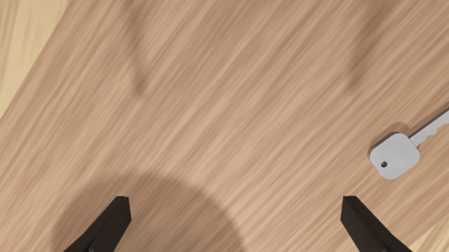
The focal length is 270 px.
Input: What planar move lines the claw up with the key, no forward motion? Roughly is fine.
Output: 101 millimeters to the right, then 20 millimeters up
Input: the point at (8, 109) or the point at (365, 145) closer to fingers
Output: the point at (365, 145)
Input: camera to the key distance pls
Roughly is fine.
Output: 161 millimeters
